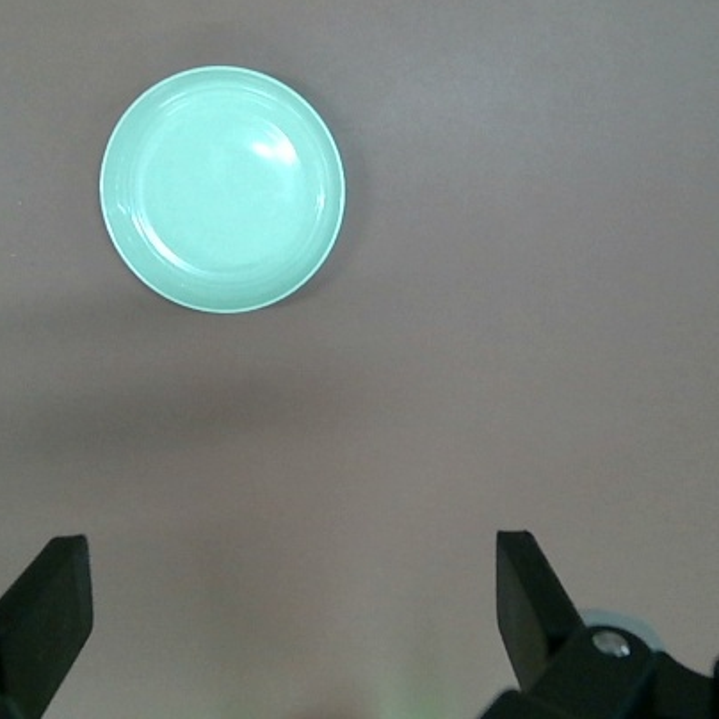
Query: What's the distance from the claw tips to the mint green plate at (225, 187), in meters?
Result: 0.449
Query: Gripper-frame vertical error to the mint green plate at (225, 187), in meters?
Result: up 0.101
